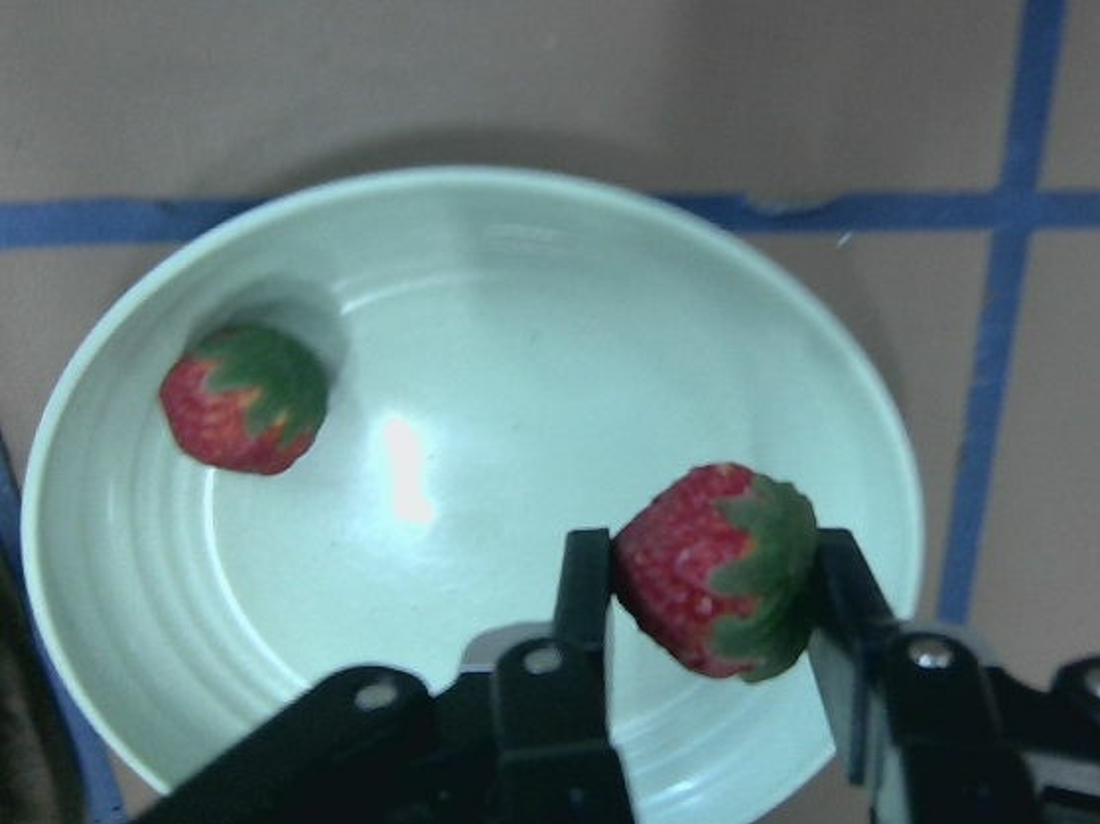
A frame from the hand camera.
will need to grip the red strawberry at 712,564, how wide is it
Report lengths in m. 0.03
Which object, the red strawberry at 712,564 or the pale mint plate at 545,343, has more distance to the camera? pale mint plate
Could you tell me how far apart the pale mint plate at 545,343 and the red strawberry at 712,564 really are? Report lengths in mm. 91
